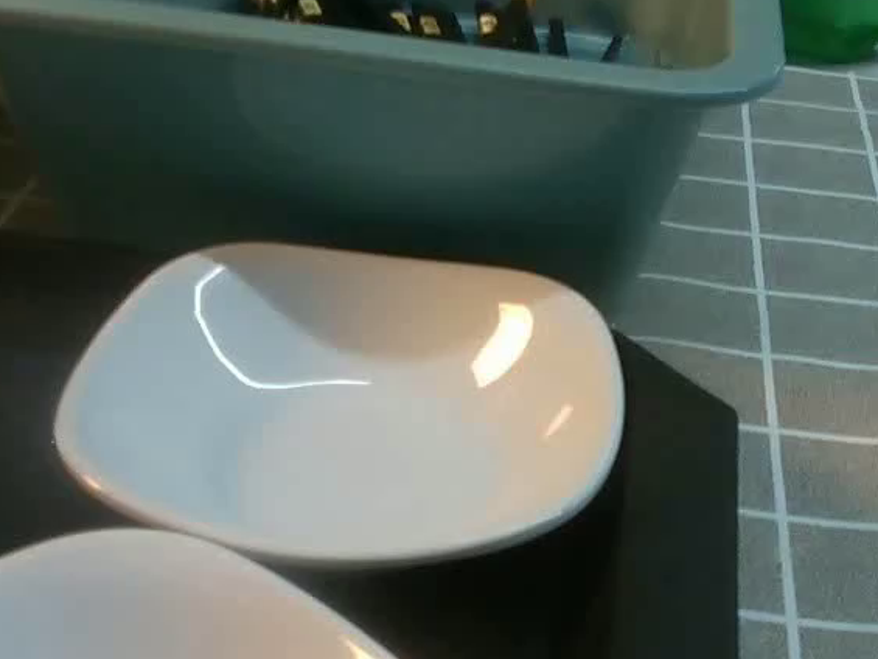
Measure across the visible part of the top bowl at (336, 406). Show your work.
Real size ≈ 12.5 cm
Opposite edges: (70, 380), (617, 439)
Size in pixels = sqrt((617 - 70)^2 + (439 - 380)^2) = 550 px
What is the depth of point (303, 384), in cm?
37.2
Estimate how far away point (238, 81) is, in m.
0.36
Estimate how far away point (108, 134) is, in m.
0.38
